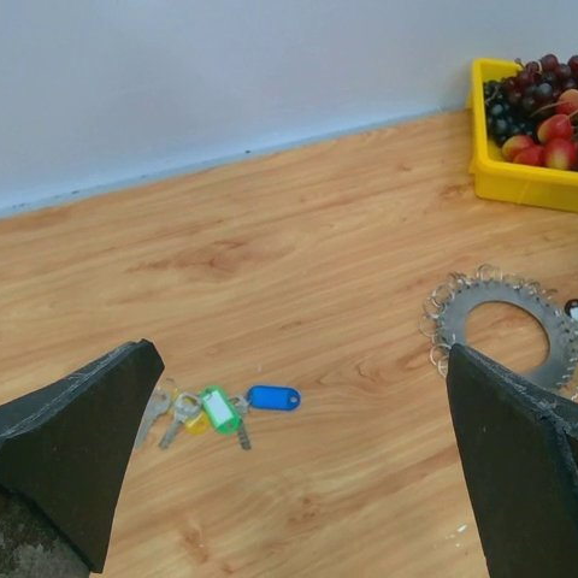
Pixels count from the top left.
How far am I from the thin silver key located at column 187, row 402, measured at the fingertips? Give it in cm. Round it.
34 cm
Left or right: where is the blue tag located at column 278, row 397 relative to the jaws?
left
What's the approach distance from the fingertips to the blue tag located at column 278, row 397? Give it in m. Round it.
0.14 m
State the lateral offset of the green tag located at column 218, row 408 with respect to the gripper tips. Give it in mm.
left 72 mm
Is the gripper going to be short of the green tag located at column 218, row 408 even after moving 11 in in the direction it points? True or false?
false
